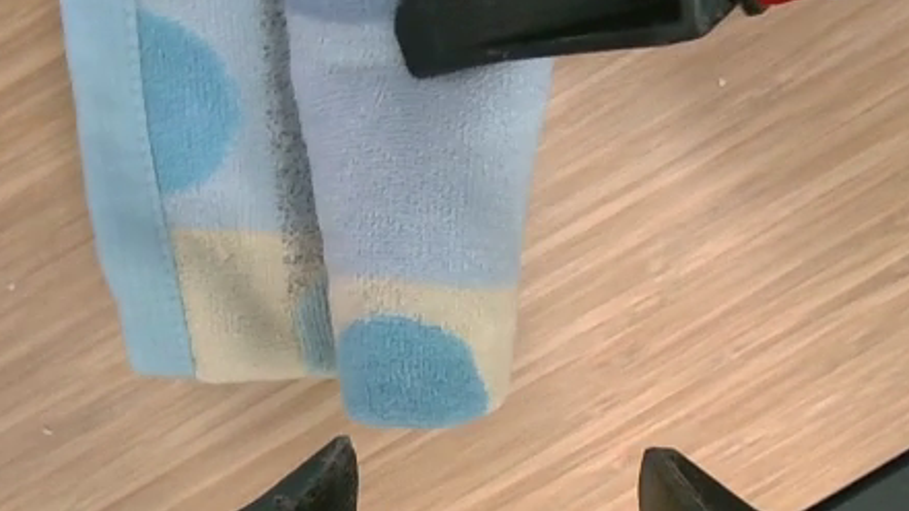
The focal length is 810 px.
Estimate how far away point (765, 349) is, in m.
0.265
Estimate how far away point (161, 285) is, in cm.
20.1
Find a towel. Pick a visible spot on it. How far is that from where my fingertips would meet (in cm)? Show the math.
Where the fingertips would meet: pixel (505, 466), depth: about 14.9 cm
Towel: pixel (308, 209), depth: about 20.7 cm
Forward = object depth - fingertip depth = 20.7 - 14.9 = 5.8 cm
Right of the fingertips: about -5.2 cm
Down from the fingertips: about -5.9 cm
Distance = sqrt(forward^2 + right^2 + down^2) = sqrt(5.8^2 + (-5.2)^2 + (-5.9)^2) = 9.8 cm
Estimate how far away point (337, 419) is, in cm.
24.6
